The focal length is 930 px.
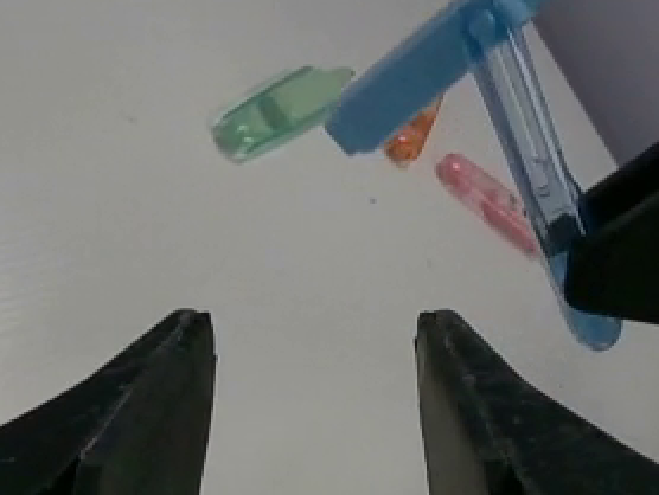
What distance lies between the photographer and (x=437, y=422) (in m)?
0.117

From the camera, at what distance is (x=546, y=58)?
0.710 m

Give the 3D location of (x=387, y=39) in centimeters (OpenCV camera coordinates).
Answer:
(3.5, -12.6, 55.7)

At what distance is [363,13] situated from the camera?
551 mm

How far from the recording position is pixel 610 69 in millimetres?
757

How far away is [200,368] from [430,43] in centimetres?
8.3

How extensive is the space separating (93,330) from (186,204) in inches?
3.04

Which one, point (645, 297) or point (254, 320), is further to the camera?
point (254, 320)

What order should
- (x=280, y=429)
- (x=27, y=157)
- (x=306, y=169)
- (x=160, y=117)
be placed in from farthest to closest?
(x=306, y=169)
(x=160, y=117)
(x=280, y=429)
(x=27, y=157)

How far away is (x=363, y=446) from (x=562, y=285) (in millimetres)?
216

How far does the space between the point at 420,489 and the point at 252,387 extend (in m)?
0.094

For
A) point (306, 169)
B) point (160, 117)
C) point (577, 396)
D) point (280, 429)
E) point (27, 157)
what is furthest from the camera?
point (577, 396)

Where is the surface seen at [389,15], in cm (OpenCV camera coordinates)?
(3.8, -14.4, 57.1)

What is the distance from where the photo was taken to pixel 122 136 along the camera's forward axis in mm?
379

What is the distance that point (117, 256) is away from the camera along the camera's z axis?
350 mm

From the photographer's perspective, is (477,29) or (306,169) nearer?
(477,29)

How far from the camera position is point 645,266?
183mm

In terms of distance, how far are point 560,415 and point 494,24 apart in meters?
0.100

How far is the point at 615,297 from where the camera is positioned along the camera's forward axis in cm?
18.6

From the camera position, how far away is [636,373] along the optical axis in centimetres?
57.7

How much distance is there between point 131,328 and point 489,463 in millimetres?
271

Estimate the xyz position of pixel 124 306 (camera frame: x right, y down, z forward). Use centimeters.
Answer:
(-7.5, 2.1, 34.2)

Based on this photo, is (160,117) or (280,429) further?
(160,117)
